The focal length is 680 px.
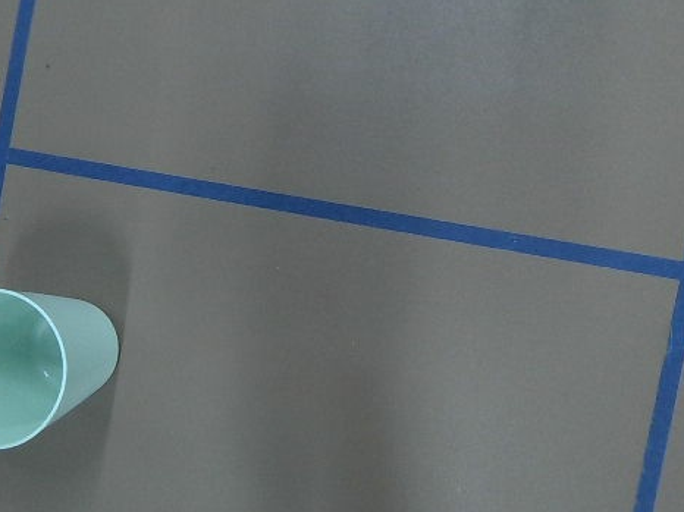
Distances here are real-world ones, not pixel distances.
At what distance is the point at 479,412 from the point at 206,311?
167 mm

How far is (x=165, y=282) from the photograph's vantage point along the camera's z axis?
0.40 meters

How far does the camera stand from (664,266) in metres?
0.37

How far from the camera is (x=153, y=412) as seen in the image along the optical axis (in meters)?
0.40

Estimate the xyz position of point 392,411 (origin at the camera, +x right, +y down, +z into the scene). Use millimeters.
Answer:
(29, 89, 386)

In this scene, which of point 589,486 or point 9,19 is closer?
point 589,486

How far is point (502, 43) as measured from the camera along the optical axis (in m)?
0.38

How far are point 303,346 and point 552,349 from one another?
13.9 cm

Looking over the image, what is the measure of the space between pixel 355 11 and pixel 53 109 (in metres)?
0.19

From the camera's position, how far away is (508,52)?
0.38 m

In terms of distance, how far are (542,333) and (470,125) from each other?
0.402 ft

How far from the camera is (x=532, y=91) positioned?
380 mm

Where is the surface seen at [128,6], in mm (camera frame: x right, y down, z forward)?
(-127, -149, 400)

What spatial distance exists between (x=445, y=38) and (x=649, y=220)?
5.89 inches

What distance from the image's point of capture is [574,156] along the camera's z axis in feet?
1.24

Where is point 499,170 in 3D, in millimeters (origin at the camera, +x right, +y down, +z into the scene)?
(87, -47, 381)

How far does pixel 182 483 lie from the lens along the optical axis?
397 mm

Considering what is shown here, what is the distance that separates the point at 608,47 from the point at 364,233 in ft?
0.55

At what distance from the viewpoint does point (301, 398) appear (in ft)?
1.28

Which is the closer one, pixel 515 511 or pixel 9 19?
pixel 515 511
